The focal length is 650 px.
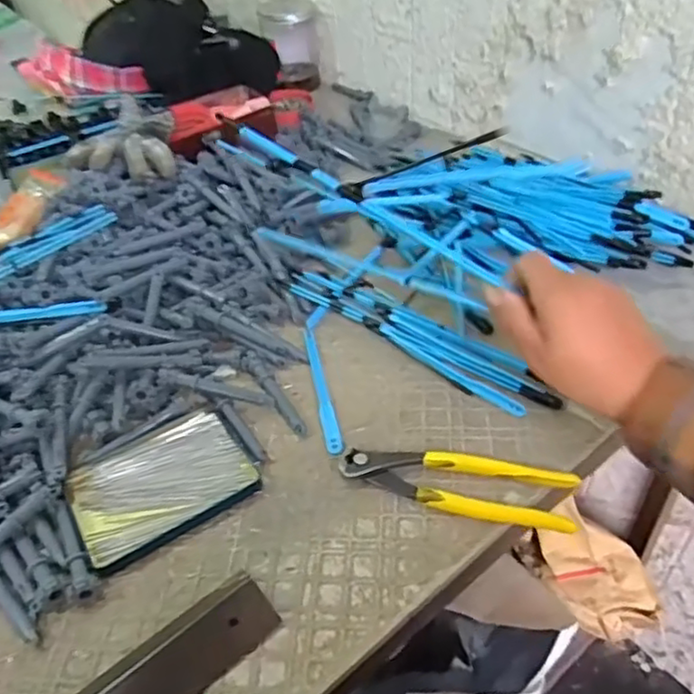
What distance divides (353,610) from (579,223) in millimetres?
424

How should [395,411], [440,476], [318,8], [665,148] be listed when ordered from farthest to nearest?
[318,8]
[665,148]
[395,411]
[440,476]

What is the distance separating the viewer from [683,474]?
0.358 m

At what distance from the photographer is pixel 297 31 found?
1036 mm

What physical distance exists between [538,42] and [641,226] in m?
0.246

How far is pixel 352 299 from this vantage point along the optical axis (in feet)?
2.014

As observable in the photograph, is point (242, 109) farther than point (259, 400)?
Yes

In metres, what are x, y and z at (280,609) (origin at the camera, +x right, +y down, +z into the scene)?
(-0.042, 0.168, 0.415)

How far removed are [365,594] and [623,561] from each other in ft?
2.034

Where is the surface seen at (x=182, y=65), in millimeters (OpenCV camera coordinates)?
(-219, -374, 866)

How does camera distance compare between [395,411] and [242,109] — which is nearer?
[395,411]

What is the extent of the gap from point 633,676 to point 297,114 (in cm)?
102.7

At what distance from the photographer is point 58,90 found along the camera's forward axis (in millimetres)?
1019

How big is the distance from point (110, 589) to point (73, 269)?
30.7cm

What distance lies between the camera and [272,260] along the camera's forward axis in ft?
2.174

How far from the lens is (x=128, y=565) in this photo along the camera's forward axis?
445 mm

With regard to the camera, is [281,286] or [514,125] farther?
[514,125]

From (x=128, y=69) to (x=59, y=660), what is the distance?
0.897 m

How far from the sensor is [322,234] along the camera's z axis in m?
0.697

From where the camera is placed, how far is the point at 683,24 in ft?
1.936

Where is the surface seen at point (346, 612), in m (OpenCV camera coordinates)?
(-0.001, 0.167, 0.409)

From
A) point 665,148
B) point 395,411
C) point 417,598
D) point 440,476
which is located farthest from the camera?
point 665,148

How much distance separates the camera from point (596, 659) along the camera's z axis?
3.500 feet
